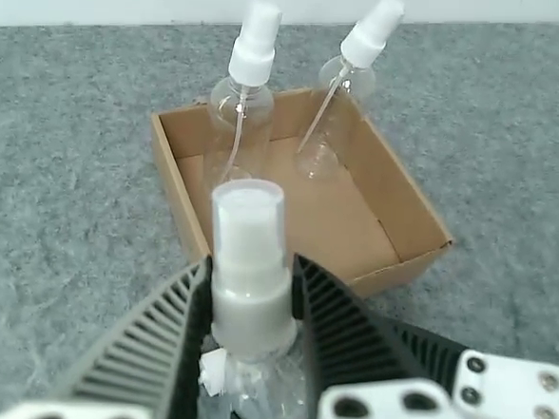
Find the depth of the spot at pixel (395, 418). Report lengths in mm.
71 millimetres

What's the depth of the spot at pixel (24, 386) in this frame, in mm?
223 millimetres

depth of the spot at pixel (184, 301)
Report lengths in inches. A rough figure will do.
4 inches

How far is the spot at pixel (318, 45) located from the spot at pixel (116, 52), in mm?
194 millimetres

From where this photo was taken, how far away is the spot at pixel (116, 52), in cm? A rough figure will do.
38 centimetres

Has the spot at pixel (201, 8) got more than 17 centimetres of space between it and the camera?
yes

